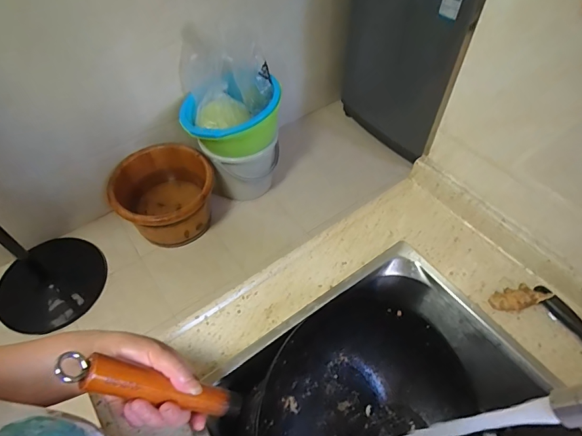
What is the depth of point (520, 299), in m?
0.53
